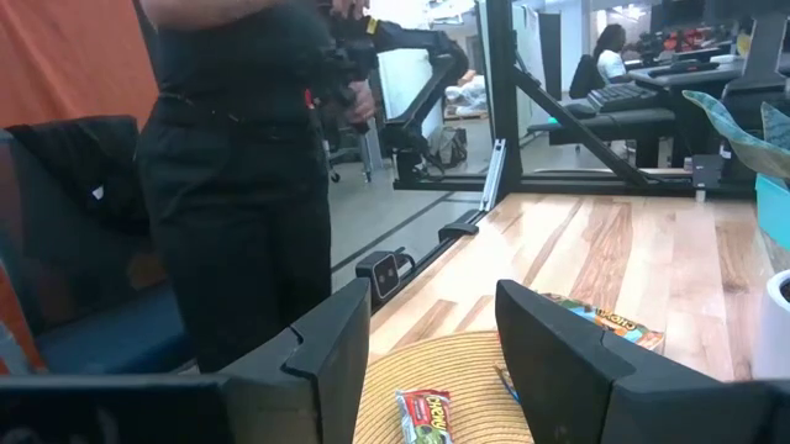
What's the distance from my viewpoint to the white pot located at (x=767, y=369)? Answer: 27.5 centimetres
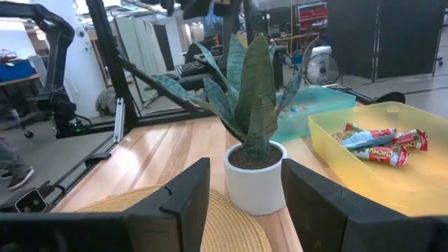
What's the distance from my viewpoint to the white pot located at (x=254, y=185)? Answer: 29.9 centimetres
